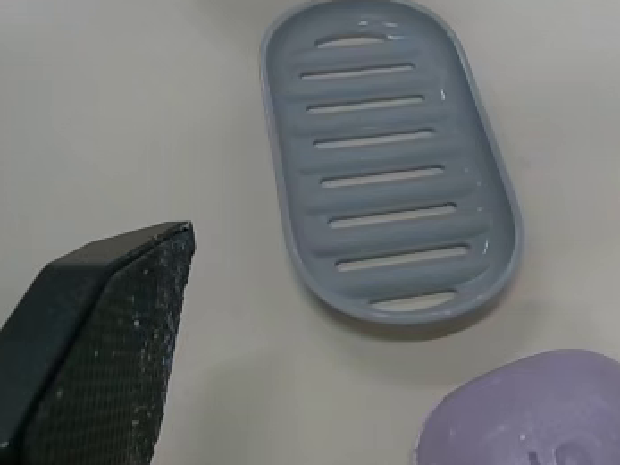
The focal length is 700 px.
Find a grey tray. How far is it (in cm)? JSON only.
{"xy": [393, 190], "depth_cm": 15.6}
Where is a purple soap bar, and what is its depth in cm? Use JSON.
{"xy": [542, 458], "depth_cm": 10.8}
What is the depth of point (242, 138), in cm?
16.5
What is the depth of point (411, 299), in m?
0.14
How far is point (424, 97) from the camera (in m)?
0.17
